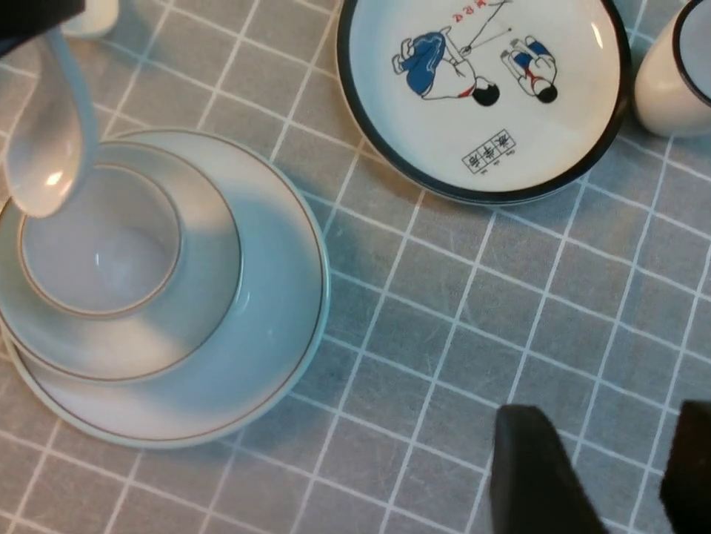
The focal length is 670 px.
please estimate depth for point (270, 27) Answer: 0.437 metres
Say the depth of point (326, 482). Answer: 0.394 metres
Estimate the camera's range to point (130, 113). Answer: 0.416 metres
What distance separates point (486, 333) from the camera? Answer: 0.421 metres
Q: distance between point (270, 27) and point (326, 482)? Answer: 0.286 metres
